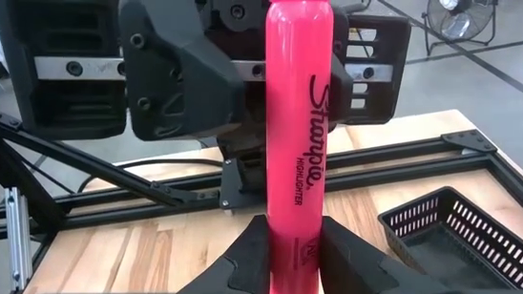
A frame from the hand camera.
**In the picture from the camera on the wrist, what's the up/down difference between the pink highlighter at pixel (299, 18) and the gripper's direction line in centimeters? Roughly is fine. Format: JSON Positive means down.**
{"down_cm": -6}

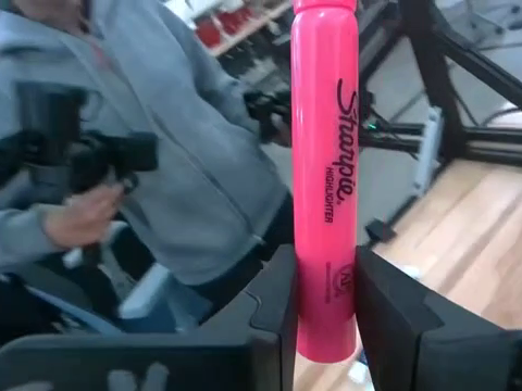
**In the picture from the camera on the wrist, what's the up/down difference between the pink marker at pixel (324, 28) and the gripper's direction line in centimeters? Roughly is fine. Format: JSON Use signs: + is down.**
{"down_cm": -6}

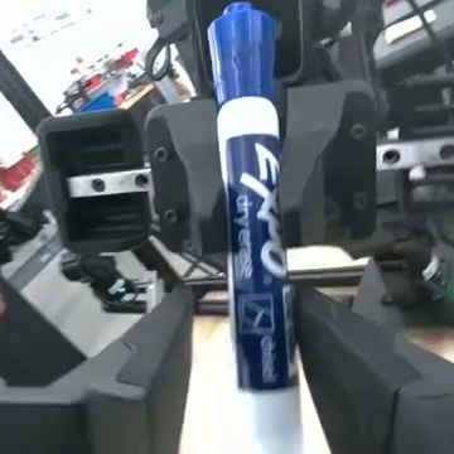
**In the picture from the camera on the wrist, what's the up/down difference between the blue marker at pixel (242, 30) and the gripper's direction line in centimeters? Roughly is fine. Format: JSON Count down as positive.**
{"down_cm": -7}

